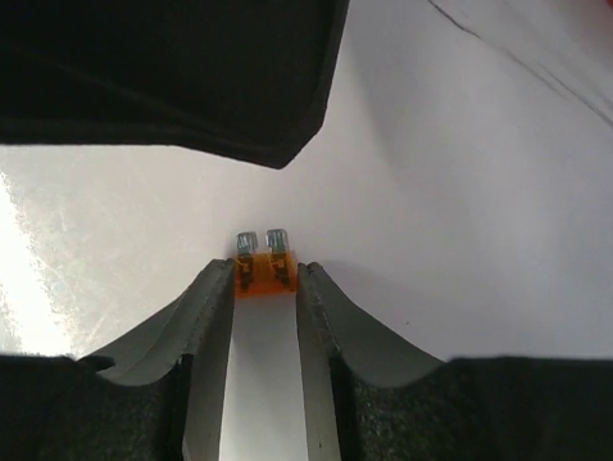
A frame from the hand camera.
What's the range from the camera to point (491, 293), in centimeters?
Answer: 16.0 cm
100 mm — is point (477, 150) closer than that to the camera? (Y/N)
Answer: N
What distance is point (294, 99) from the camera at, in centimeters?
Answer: 7.9 cm
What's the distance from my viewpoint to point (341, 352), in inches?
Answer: 3.2 in
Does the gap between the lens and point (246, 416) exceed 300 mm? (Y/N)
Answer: N
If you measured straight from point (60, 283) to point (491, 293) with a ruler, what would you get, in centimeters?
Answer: 13.1 cm
